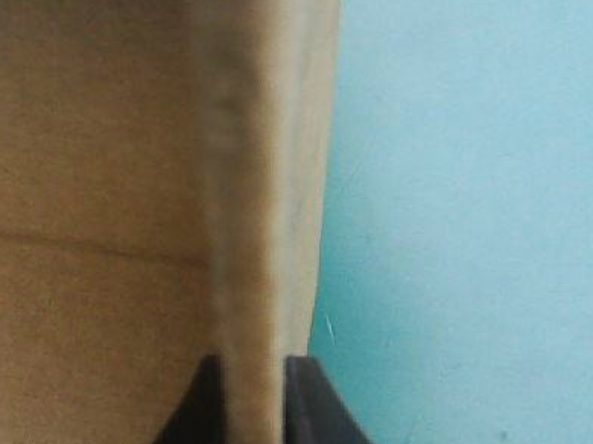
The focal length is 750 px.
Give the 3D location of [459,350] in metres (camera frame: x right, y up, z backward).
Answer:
(0.063, -0.049, -0.294)

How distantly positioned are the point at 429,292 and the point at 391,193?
0.135ft

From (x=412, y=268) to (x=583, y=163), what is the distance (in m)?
0.075

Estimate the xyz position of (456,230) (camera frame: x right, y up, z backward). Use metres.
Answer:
(0.062, -0.003, -0.296)

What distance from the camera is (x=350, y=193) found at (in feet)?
0.981

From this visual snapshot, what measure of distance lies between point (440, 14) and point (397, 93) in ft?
0.115

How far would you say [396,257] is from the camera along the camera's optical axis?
0.297m

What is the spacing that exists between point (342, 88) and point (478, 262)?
0.086 m

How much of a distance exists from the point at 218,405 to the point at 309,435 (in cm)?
1.4

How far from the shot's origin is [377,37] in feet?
0.986

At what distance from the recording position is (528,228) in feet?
0.966

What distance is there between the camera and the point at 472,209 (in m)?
0.296

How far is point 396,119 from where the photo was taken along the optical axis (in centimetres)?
29.9

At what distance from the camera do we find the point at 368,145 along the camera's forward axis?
11.78 inches

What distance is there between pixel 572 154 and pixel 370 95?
80mm

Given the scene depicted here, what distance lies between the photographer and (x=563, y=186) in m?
0.294

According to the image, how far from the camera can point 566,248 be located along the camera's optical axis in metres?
0.293

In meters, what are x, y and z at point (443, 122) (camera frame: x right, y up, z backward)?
(0.057, 0.039, -0.298)
